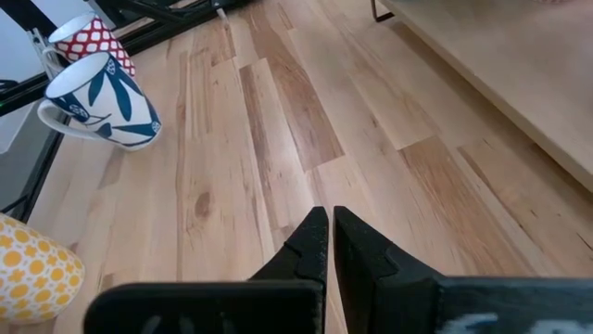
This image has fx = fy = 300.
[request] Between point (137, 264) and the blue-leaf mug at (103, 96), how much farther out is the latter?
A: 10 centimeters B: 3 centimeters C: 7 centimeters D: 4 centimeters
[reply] D
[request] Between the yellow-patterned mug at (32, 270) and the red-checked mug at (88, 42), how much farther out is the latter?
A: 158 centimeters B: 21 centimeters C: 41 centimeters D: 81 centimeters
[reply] B
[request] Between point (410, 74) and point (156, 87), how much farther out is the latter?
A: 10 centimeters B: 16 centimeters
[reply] B
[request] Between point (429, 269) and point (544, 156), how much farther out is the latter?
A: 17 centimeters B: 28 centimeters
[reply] A
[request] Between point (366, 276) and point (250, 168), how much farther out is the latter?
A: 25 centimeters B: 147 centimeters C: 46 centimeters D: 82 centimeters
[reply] A
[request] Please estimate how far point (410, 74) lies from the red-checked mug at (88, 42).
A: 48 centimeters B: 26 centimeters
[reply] A
